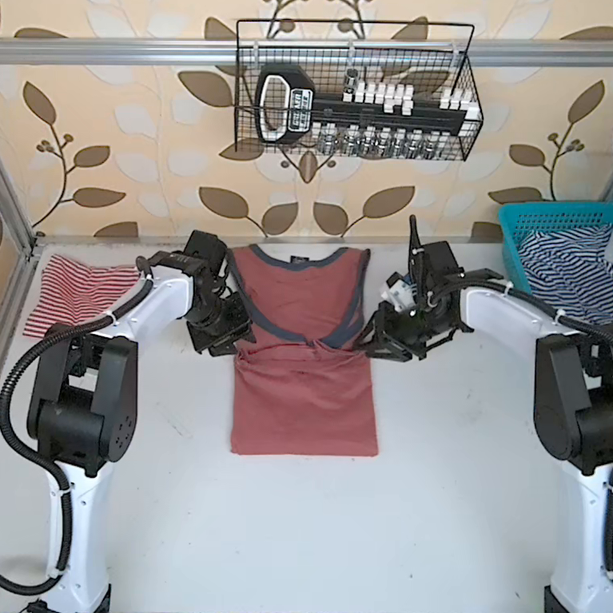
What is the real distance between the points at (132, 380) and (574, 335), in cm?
45.3
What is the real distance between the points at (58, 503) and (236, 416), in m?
0.39
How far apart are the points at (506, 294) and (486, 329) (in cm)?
4.9
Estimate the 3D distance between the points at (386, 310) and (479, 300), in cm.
20.2
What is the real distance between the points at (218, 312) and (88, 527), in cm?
35.9
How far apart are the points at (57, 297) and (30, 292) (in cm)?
10.1
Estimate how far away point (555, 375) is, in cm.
58.2
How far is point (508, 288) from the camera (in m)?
0.71
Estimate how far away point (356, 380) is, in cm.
100.2
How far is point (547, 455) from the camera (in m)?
0.62
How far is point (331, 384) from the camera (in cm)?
99.7
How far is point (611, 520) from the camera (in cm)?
61.1
